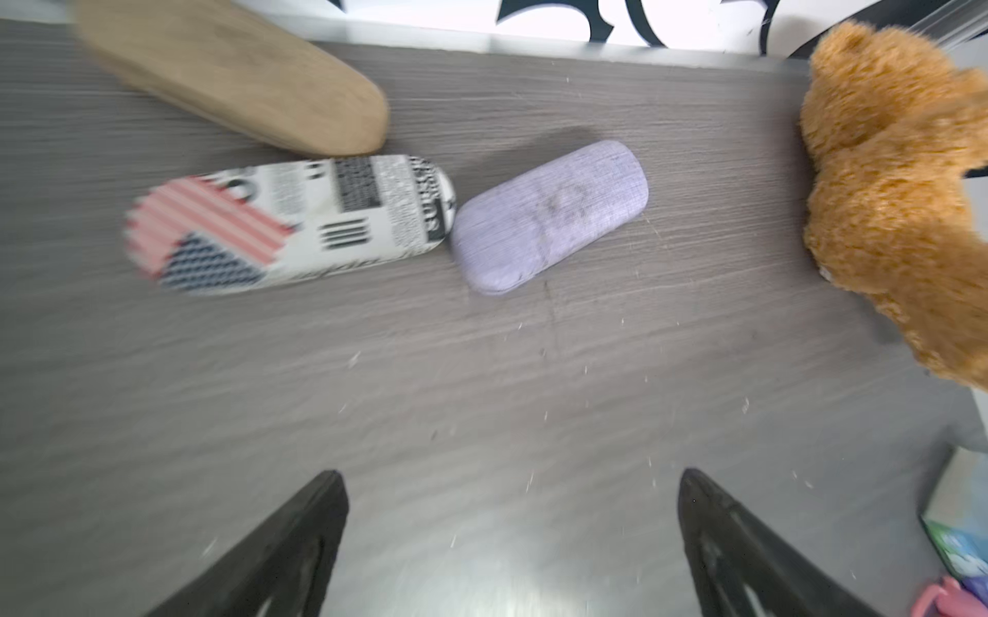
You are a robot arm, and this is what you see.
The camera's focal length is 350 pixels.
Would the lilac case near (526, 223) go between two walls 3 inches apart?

Yes

